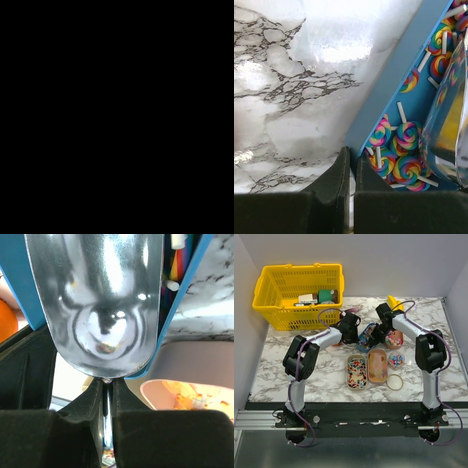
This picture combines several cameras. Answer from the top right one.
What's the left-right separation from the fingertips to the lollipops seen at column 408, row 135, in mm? 39 mm to the right, more or less.
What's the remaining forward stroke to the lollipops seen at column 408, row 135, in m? Around 0.023 m forward.
